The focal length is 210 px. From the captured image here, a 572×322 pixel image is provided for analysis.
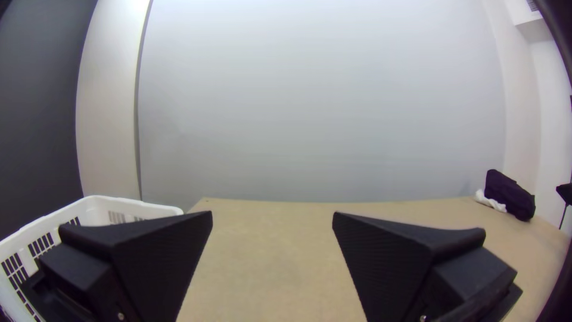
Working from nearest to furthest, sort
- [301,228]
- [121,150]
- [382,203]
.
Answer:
[301,228]
[382,203]
[121,150]

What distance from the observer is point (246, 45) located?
0.602 meters

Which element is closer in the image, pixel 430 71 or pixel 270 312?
pixel 270 312

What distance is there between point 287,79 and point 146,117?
0.555 metres

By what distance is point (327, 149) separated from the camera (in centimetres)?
65.9

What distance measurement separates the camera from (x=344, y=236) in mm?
94

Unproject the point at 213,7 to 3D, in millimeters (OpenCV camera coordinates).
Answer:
(-216, -581, 573)

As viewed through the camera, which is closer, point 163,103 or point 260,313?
point 260,313

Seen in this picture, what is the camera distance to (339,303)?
0.611 ft

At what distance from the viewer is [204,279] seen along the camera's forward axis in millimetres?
220

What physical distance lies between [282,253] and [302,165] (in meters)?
0.419

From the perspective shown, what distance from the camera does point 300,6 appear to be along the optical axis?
55.4cm

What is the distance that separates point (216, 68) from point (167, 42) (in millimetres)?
259

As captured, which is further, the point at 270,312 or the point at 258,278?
the point at 258,278

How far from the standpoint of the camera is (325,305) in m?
0.185

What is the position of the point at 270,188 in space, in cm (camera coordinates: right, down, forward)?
(-0.3, 8.1, 69.9)

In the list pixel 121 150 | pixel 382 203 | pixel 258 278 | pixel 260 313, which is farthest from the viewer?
pixel 121 150

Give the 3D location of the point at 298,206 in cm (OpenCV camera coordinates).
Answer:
(6.0, 9.3, 44.8)

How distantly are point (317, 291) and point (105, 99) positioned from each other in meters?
1.055

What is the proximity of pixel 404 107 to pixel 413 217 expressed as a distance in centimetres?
42.5

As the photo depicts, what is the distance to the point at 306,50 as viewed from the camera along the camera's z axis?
23.28 inches

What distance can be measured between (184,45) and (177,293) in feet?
2.583

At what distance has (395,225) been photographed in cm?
6.6
